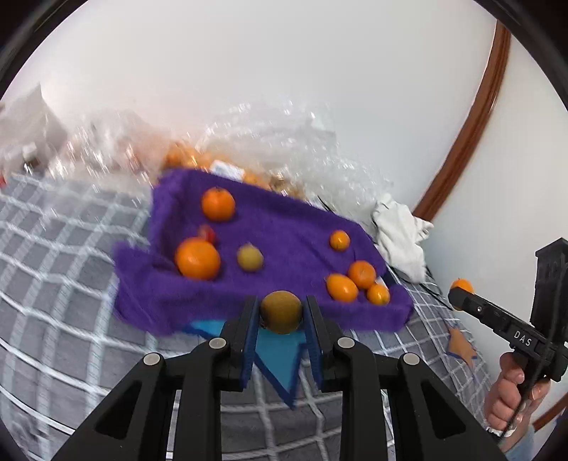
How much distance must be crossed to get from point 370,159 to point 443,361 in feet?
1.623

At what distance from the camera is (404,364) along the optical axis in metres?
0.062

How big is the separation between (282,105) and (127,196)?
1.118ft

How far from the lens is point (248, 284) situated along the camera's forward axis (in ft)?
0.711

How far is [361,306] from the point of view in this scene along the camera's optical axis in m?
0.218

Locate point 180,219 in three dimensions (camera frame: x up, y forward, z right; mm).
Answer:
(29, 223, -111)

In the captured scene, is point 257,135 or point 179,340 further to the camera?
point 257,135

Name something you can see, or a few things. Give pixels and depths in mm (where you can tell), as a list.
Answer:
- purple towel (284,245): 300 mm
- brownish-green fruit (281,311): 113 mm
- checked bed (71,284)

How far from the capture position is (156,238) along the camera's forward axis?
16.3 cm

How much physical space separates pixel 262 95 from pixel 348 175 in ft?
0.836

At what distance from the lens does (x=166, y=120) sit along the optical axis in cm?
34.2

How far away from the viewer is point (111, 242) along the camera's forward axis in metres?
0.168

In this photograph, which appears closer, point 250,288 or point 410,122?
point 250,288

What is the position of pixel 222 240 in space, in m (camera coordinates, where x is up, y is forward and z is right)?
(0.006, 0.248, -0.067)

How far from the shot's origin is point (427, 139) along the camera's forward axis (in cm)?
49.2

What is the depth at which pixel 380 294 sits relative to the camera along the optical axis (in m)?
0.267

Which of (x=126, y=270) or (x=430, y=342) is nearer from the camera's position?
(x=126, y=270)

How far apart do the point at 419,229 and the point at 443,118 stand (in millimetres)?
409
